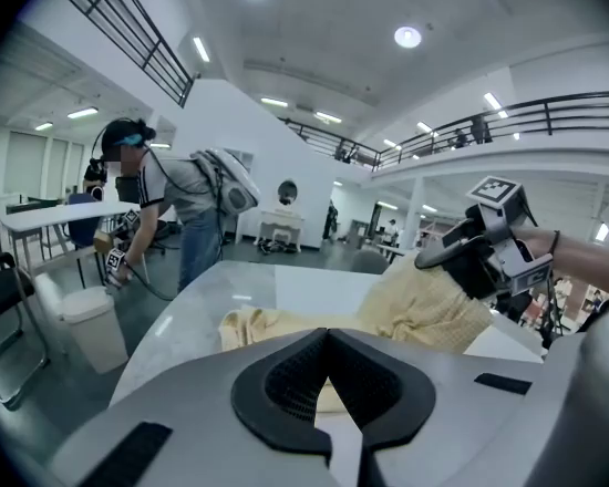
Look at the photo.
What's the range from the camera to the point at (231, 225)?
3.66 m
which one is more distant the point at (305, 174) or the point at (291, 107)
the point at (291, 107)
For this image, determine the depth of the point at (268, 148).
3.49 m
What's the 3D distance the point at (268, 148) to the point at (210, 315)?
3.97 m
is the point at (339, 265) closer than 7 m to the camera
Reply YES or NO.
YES
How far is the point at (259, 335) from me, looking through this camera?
0.24 m
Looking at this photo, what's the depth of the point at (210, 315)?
0.29 m
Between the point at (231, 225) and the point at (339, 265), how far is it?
2.53 m
